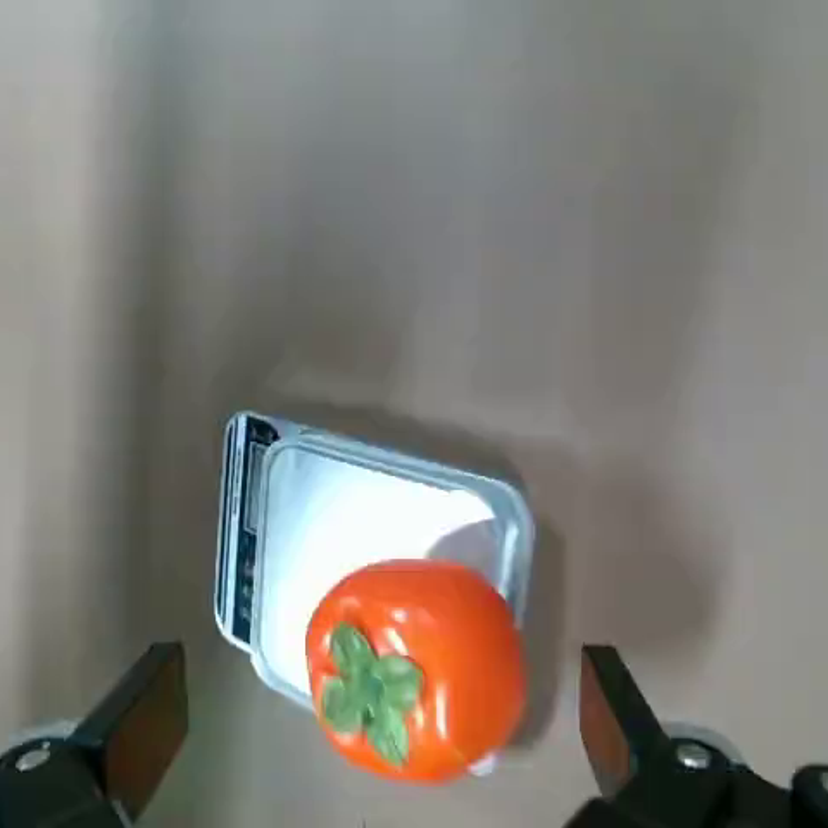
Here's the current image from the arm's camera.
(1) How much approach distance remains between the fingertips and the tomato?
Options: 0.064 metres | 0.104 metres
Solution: 0.064 metres
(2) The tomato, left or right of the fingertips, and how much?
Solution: Right by 0.005 metres
